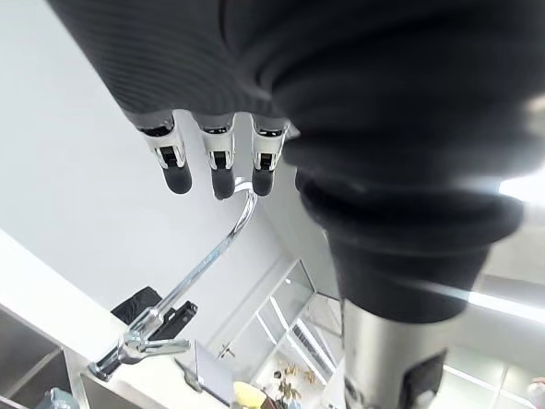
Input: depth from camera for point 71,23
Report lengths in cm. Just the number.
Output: 6.8
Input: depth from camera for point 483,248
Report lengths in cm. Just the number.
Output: 6.1
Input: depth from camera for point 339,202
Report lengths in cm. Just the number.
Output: 6.5
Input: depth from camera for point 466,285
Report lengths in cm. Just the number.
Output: 6.7
